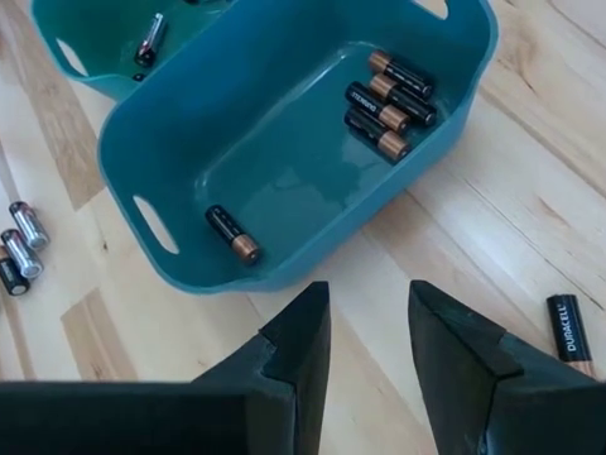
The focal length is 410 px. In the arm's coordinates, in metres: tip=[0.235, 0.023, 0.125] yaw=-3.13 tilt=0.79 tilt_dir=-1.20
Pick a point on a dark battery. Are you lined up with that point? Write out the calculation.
Dark battery: pixel (571, 331)
Going straight down, the gripper lands at: (426, 347)
Error right in the picture ≈ 0.070 m
Error up in the picture ≈ 0.005 m
Picture right, in the arm's axes = (cos(yaw), sin(yaw)) = (cos(-3.13), sin(-3.13)) = (-1.000, -0.012)
Picture up, in the arm's axes = (-sin(yaw), cos(yaw)) = (0.012, -1.000)
Move = error right × picture right + error up × picture up = 0.070 × (-1.000, -0.012) + 0.005 × (0.012, -1.000) = (-0.070, -0.006) m
Target = tip + move = (0.235, 0.023) + (-0.070, -0.006) = (0.165, 0.017) m
Distance to move = √((-0.070)² + (-0.006)²) = 0.070 m
Lined up (within 0.02 m)? 0.070 ≥ 0.02, so no
